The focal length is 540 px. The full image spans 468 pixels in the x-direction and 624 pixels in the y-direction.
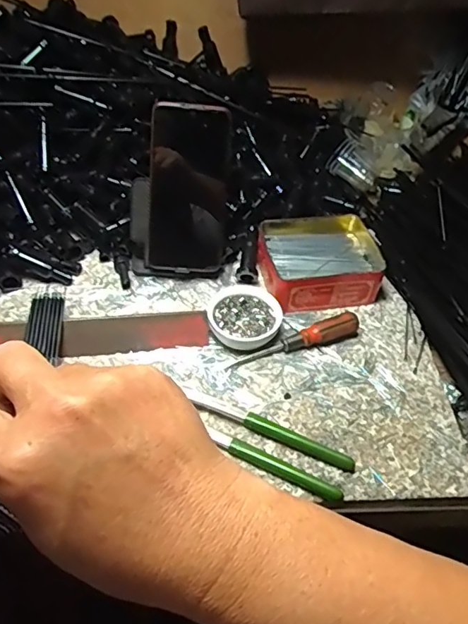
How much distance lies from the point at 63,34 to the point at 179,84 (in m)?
0.151

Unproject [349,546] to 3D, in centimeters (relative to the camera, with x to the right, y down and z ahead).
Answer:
(4.2, 8.6, 19.5)

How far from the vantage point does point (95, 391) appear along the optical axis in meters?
0.186

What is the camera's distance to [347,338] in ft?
1.818

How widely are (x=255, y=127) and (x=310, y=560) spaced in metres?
0.646

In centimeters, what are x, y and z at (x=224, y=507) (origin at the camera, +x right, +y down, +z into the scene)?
(-0.3, 7.0, 19.2)

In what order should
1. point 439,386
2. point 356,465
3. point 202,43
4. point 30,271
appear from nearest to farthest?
point 356,465
point 439,386
point 30,271
point 202,43

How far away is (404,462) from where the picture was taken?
0.462 metres

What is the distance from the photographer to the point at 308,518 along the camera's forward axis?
199mm

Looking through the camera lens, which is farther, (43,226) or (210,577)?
(43,226)

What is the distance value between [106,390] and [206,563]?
0.069 metres

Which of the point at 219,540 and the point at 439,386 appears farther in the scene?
the point at 439,386

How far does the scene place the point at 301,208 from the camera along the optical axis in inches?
25.96

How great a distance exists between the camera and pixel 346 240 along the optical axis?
0.641 meters

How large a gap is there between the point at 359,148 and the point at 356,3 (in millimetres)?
188

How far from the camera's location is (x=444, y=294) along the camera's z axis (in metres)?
0.572

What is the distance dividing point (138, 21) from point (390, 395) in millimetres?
606

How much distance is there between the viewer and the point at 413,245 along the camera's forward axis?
627 millimetres

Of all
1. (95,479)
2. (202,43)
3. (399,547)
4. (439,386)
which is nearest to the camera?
(95,479)

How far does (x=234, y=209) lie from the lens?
613 millimetres

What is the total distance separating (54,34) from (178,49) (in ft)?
0.562

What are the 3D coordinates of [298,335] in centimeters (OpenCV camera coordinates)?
(6.5, 2.4, 53.7)

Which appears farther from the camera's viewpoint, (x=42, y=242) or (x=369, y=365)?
(x=42, y=242)
